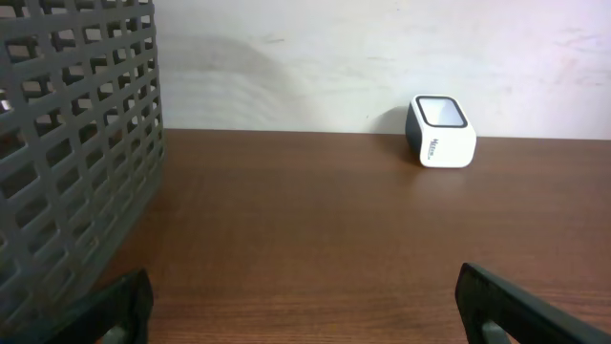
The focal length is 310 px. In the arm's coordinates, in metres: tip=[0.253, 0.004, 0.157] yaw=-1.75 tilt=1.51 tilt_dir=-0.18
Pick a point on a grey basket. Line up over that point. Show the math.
Grey basket: pixel (81, 47)
Where the gripper would land: below the picture
Gap right in the picture: about -0.168 m
Gap up in the picture: about 0.178 m
Picture right, in the arm's axes = (cos(yaw), sin(yaw)) = (cos(-1.75), sin(-1.75)) = (-0.178, -0.984)
Picture up, in the arm's axes = (-sin(yaw), cos(yaw)) = (0.984, -0.178)
Move = gap right * picture right + gap up * picture up = -0.168 * (-0.178, -0.984) + 0.178 * (0.984, -0.178) = (0.205, 0.134) m
New position = tip + move = (0.253, 0.004) + (0.205, 0.134) = (0.458, 0.138) m
Distance to move = sqrt(0.205^2 + 0.134^2) = 0.245 m
Lined up before moving (within 0.02 m)? 0.245 >= 0.02, so no
